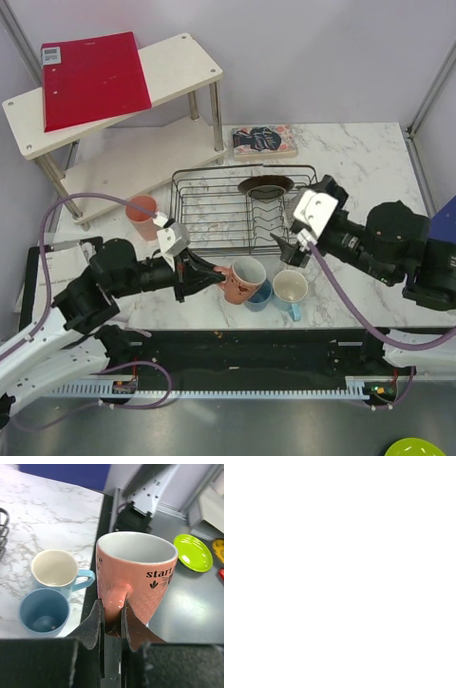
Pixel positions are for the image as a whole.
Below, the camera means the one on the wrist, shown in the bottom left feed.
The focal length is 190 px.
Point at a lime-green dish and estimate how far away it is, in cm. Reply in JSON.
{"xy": [192, 552], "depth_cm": 64.6}
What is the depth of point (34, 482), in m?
0.603
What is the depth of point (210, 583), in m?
0.611
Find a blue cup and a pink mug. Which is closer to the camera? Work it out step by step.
Blue cup: pixel (44, 611), depth ≈ 37.6 cm
Pink mug: pixel (135, 575), depth ≈ 13.5 cm
Depths: 13.5 < 37.6
Answer: pink mug
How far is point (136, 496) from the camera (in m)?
0.429
